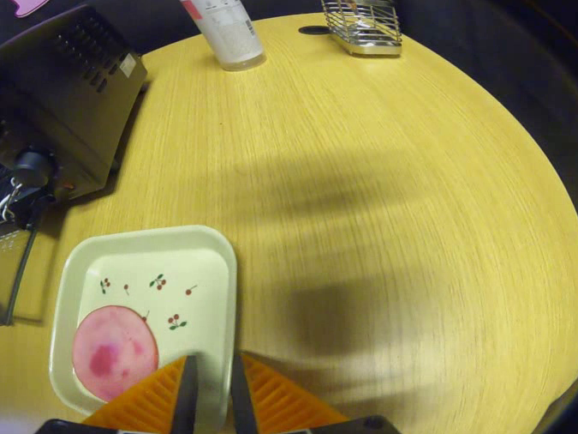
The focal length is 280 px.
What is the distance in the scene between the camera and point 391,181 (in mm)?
181

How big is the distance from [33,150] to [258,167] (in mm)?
179

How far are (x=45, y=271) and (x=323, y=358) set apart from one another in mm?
269

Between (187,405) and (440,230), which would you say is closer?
(187,405)

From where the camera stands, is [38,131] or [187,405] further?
[38,131]

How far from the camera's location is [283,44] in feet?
1.074

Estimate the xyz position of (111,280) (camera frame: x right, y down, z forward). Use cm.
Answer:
(-13.0, 5.2, 17.3)

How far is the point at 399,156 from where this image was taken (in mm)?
190

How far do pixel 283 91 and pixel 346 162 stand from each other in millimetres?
123

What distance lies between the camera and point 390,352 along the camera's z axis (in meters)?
0.127

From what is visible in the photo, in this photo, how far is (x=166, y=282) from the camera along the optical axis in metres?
0.167

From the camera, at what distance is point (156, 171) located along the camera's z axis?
229 mm

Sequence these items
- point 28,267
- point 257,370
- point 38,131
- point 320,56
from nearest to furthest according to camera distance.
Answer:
1. point 257,370
2. point 38,131
3. point 28,267
4. point 320,56

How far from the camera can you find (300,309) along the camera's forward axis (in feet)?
0.483

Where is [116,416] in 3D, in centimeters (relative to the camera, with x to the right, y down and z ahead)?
(-5.7, 8.2, 6.1)

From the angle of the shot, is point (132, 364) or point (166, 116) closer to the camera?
point (132, 364)

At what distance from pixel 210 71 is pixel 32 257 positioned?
1.131ft

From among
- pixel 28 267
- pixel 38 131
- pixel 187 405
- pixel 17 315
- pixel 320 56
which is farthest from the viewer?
pixel 320 56

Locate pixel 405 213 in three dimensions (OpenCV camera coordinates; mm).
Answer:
(74, -4, 167)

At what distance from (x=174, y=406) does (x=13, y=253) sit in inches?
12.59

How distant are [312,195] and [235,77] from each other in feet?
0.706

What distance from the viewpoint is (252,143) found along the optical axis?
0.221 m

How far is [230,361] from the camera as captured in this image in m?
0.124
